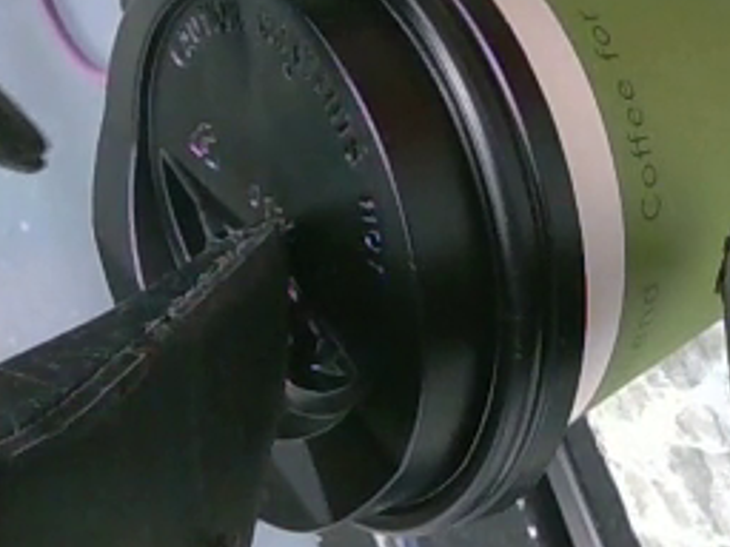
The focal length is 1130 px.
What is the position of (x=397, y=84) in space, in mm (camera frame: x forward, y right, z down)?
(129, 4, -22)

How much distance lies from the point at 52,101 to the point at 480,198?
1.416 ft

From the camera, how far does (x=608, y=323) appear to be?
0.14 metres

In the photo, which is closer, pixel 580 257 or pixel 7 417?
pixel 7 417

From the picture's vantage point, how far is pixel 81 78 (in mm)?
496

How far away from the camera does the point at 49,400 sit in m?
0.09

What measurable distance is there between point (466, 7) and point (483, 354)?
0.135 feet

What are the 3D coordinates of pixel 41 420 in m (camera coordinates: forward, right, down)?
(0.090, -0.023, 0.010)

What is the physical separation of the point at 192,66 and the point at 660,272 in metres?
0.07

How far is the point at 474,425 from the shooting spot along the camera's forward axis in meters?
0.14

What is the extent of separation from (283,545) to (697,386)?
22.3 cm

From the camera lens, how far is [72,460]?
0.09 metres

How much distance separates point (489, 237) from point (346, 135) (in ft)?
0.07

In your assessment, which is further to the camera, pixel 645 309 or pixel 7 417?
pixel 645 309

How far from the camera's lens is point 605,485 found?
298 mm

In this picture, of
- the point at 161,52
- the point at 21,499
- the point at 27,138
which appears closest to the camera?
the point at 21,499

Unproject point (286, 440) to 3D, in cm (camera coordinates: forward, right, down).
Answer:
(15.8, -1.0, 2.2)

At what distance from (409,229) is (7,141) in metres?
0.04

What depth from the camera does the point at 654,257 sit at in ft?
0.46

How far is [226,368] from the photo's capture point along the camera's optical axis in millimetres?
124

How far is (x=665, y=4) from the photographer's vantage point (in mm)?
151

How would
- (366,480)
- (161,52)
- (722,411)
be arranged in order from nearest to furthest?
(366,480)
(161,52)
(722,411)

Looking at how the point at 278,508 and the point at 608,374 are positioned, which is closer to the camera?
the point at 608,374
